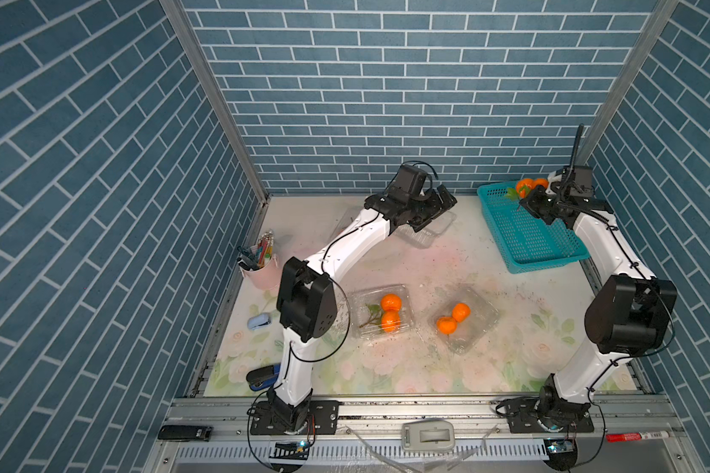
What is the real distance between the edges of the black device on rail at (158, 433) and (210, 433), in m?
0.112
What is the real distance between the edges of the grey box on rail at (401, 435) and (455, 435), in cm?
11.9
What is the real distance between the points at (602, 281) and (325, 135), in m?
0.894
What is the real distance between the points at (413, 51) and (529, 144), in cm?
52.0
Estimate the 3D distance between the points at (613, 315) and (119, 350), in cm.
91.0
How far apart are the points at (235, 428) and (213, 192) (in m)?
0.642
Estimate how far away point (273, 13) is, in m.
0.788
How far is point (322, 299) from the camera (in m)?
0.499
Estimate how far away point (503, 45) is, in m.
0.847
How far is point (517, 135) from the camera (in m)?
1.066
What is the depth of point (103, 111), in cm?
58.8
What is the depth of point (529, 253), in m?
1.063
